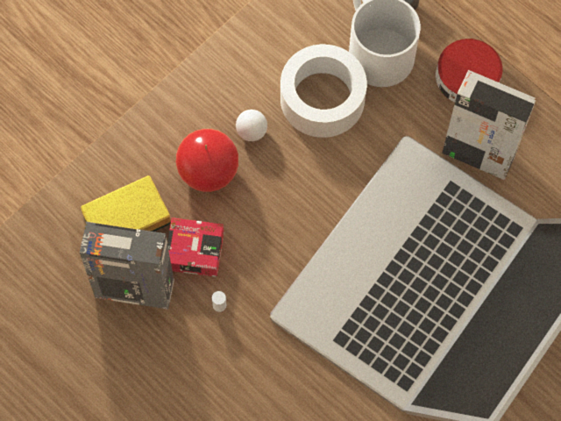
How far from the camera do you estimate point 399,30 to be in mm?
2062

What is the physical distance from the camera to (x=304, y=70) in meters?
2.028

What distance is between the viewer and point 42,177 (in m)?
2.737

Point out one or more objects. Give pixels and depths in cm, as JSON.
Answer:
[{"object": "ball", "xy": [252, 125], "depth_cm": 198.3}]

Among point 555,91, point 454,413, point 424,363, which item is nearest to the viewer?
point 454,413

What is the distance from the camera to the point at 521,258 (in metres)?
1.925

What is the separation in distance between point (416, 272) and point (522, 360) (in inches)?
9.19

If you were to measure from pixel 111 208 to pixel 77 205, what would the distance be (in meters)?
0.057

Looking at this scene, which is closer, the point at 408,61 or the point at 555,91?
the point at 408,61

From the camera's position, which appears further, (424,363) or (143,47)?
(143,47)

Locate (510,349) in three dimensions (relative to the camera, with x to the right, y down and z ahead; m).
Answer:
(0.266, 0.161, 1.788)

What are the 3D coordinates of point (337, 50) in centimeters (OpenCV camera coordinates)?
(7.5, -20.8, 201.2)

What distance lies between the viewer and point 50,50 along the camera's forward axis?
9.279 feet

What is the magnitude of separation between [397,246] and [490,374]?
0.243m

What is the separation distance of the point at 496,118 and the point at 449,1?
1.052 metres

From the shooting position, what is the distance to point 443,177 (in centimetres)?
198.7

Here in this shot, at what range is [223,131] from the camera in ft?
6.635

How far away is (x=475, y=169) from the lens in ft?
6.577
